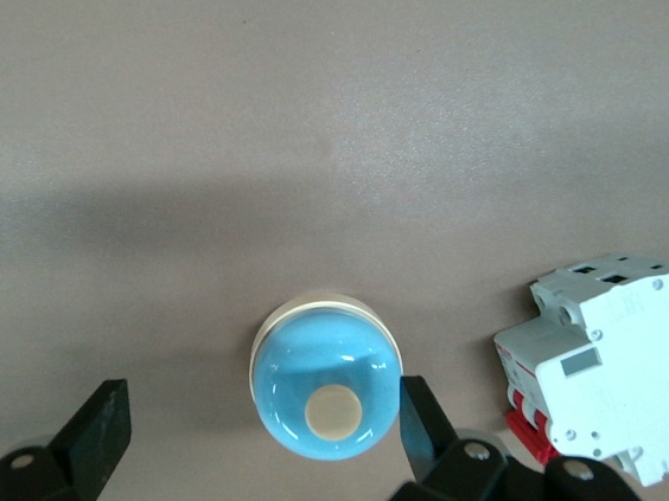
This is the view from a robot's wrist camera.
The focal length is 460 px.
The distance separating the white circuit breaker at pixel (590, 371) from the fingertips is 12 centimeters.
